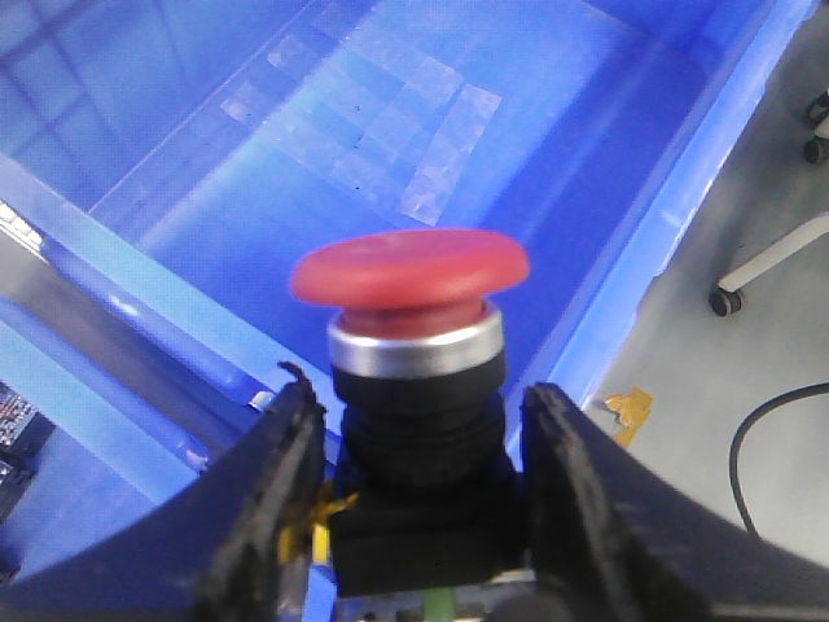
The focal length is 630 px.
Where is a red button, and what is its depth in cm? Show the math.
Pixel: (402, 284)
Endpoints: (292, 291), (525, 277)
Apparent size = √((525 − 292)² + (291 − 277)²) = 233 px
Actual size ≈ 3.4 cm
Distance from the camera = focal length × actual size ÷ apparent size = 630 × 3.4 ÷ 233 = 9.2 cm
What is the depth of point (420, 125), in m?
0.477
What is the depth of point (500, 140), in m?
0.477
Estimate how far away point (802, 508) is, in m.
1.150
